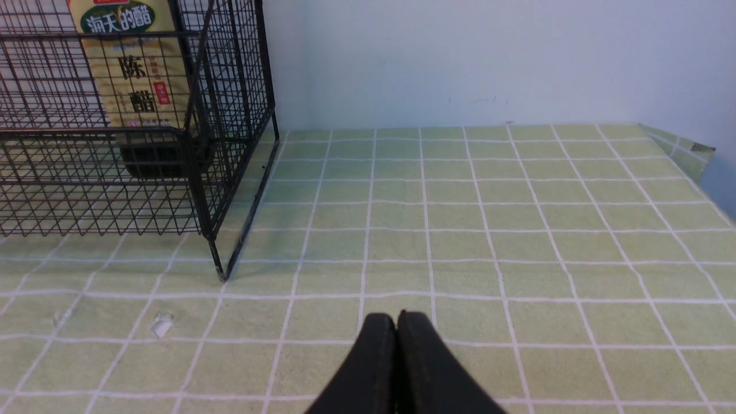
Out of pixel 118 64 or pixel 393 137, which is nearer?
pixel 118 64

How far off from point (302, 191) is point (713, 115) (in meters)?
0.482

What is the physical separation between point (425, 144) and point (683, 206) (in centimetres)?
25.1

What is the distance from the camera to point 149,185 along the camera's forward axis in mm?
481

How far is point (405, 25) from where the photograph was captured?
0.535 metres

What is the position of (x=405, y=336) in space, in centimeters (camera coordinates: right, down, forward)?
(0.5, 2.3, 10.0)

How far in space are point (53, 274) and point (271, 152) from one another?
23.5 cm

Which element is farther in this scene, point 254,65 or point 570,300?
point 254,65

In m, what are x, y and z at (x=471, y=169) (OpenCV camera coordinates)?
(0.092, -0.047, 0.518)

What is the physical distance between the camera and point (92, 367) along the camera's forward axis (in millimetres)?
321

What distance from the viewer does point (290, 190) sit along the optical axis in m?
0.491

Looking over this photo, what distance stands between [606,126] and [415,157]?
233 mm

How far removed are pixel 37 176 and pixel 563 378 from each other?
18.56 inches

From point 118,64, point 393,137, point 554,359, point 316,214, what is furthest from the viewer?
point 393,137

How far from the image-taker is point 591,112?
1.969 ft

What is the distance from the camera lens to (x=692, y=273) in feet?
1.279

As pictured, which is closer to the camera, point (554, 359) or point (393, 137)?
point (554, 359)

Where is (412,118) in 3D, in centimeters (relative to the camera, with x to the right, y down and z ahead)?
(3.9, -11.2, 59.9)

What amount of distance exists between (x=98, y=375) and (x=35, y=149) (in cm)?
35.8

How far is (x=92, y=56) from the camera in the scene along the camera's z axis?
0.375m

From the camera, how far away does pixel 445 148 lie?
557 mm

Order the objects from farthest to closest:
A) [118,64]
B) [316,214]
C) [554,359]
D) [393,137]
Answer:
[393,137] > [316,214] > [118,64] > [554,359]

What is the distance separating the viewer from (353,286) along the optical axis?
0.378 metres
